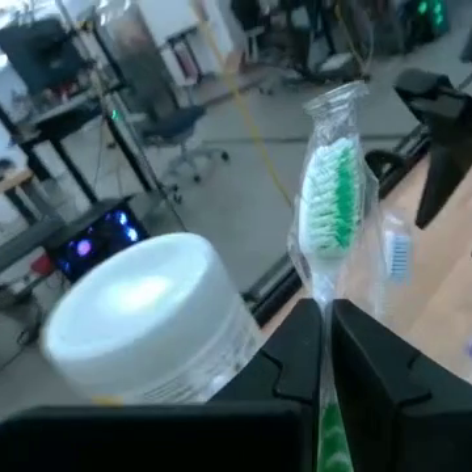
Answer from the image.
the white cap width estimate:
9.6 centimetres.
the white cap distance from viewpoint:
20.7 centimetres.
